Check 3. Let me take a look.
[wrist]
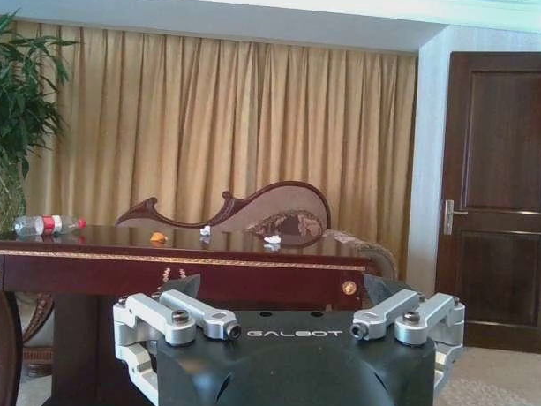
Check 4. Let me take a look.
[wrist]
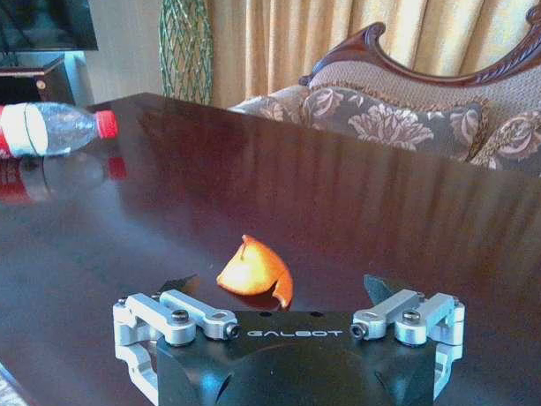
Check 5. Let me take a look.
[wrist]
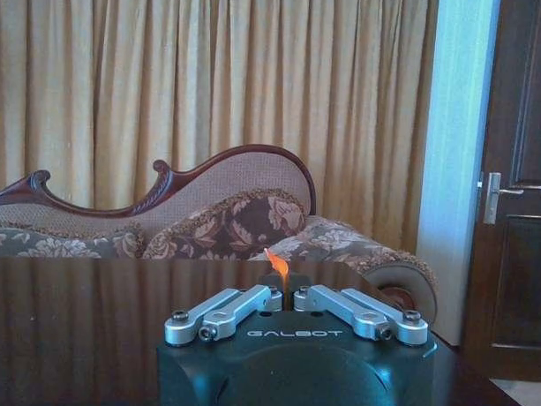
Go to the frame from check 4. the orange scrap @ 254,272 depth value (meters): 0.23
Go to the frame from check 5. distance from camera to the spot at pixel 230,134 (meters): 2.29
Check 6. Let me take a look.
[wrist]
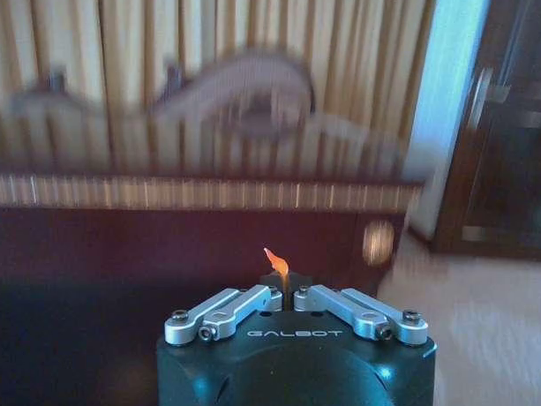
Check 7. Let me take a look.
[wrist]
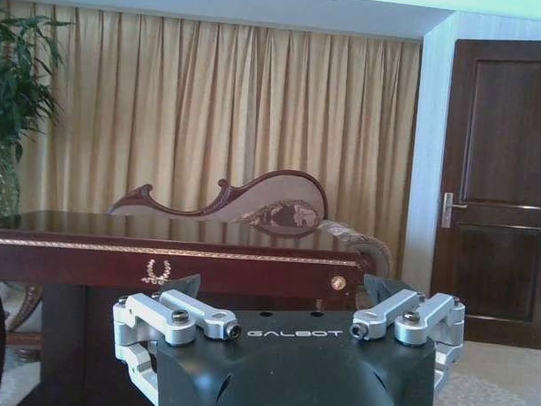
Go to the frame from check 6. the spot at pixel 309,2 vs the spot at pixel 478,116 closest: spot at pixel 478,116
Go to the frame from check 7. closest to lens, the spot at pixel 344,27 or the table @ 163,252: table @ 163,252
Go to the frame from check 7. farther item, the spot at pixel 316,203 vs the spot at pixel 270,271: spot at pixel 316,203
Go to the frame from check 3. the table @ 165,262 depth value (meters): 1.03
